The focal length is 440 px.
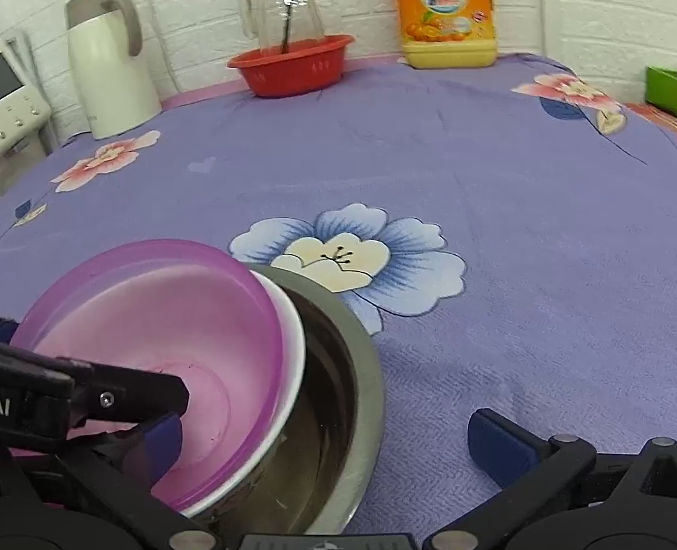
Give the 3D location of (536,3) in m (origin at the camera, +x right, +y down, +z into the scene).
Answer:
(0.342, -0.473, 0.613)

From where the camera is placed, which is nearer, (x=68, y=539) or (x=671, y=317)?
(x=68, y=539)

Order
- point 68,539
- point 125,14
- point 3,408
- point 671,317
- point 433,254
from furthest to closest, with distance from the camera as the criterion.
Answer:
point 125,14
point 433,254
point 671,317
point 3,408
point 68,539

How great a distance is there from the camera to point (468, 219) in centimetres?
25.9

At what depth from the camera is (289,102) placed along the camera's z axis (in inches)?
21.79

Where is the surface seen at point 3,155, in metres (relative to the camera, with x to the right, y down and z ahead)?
(-0.608, -0.230, 0.629)

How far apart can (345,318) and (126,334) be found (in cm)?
7.6

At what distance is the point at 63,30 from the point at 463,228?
851 millimetres

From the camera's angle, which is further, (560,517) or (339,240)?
(339,240)

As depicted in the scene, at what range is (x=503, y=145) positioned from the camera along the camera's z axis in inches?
13.34

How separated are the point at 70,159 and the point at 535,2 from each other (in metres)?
0.810

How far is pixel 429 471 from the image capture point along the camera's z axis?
0.138 meters

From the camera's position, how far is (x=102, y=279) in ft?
0.455

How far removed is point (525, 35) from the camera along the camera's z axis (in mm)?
653

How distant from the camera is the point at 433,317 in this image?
19.8cm

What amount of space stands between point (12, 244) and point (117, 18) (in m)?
0.426

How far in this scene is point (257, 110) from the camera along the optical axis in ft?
1.786

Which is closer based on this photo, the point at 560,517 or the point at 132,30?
the point at 560,517

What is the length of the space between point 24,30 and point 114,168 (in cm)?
54.2

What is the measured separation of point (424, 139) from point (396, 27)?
423 mm

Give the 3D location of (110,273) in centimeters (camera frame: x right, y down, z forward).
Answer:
(-7.8, -0.2, 14.0)

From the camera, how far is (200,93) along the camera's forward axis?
2.348 feet

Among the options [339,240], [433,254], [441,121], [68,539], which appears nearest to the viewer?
[68,539]
